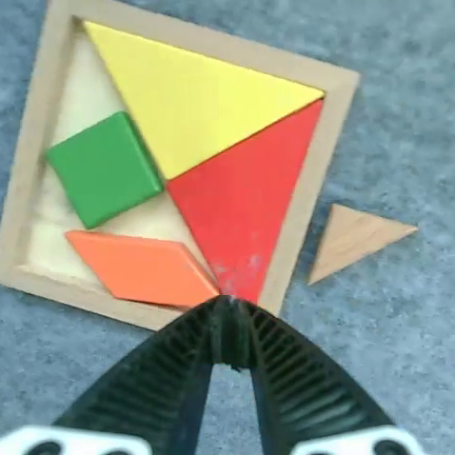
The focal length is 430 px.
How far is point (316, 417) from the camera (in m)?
0.08
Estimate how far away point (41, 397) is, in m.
0.20
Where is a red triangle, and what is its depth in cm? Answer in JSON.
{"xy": [242, 210], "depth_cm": 16.9}
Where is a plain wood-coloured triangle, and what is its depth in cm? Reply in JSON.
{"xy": [354, 237], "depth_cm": 16.9}
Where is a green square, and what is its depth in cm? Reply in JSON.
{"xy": [104, 168], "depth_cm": 16.8}
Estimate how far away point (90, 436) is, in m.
0.07
